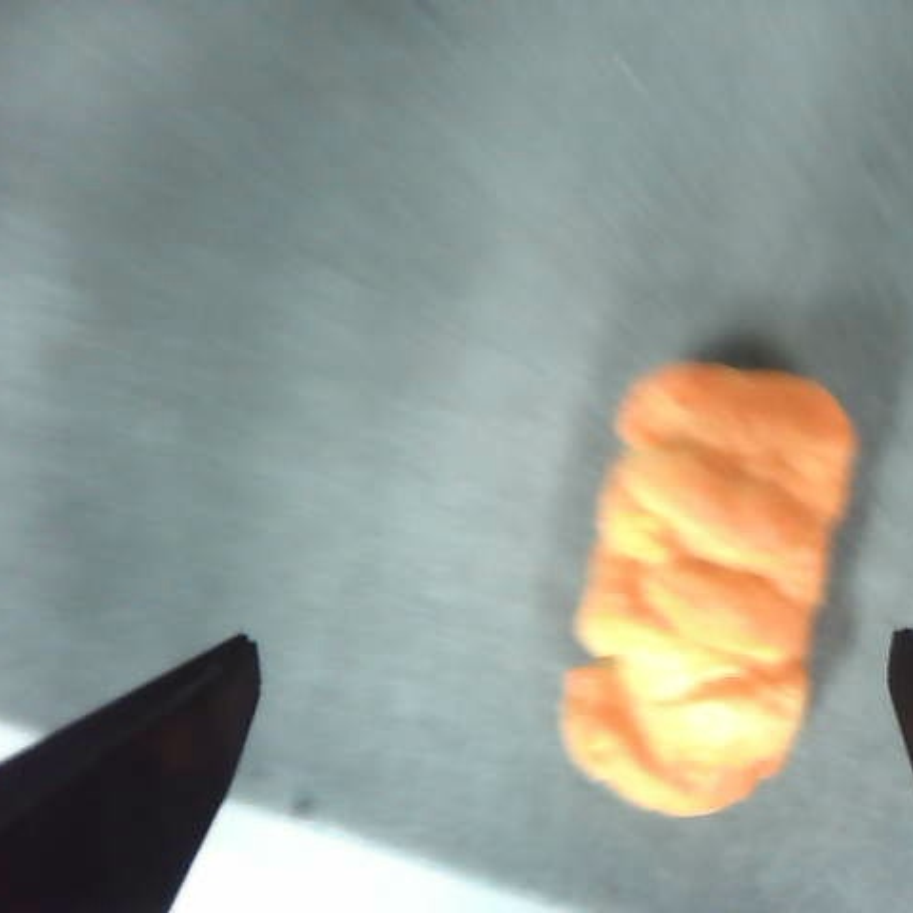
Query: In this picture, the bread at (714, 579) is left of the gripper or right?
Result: Right, I think.
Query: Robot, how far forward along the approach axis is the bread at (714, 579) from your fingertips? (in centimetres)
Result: About 7.8 centimetres along the axis.
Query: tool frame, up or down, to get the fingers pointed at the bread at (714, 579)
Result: It's down in the gripper's frame.
